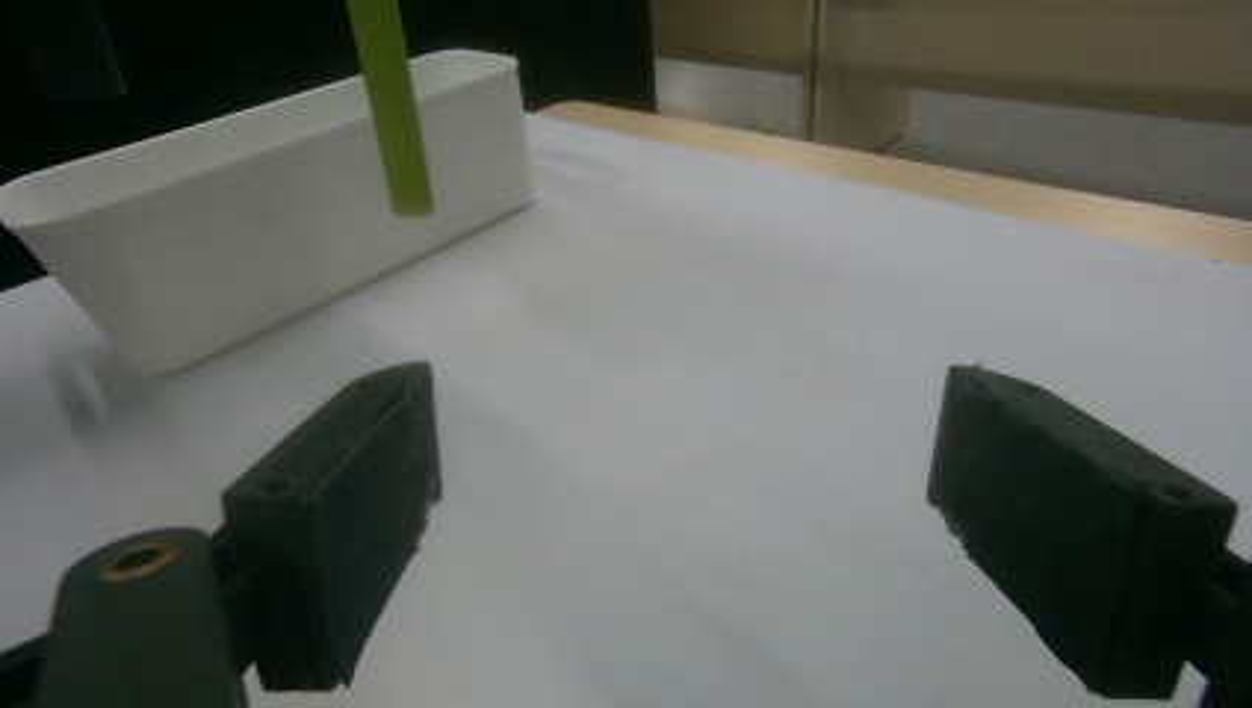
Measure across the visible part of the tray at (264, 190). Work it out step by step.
Real size ~ 25.8 cm
Edges: (64, 284), (527, 143)
Size in the image = sqrt((527 - 64)**2 + (284 - 143)**2) = 484 px
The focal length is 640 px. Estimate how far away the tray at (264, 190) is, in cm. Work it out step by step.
Distance from the camera = focal length * real size / size in the image = 640 * 25.8 / 484 = 34.1 cm
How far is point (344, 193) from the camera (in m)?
0.360
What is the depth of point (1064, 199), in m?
0.419
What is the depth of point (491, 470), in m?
0.262
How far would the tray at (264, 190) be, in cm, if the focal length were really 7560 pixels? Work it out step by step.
Distance from the camera = focal length * real size / size in the image = 7560 * 25.8 / 484 = 403.0 cm
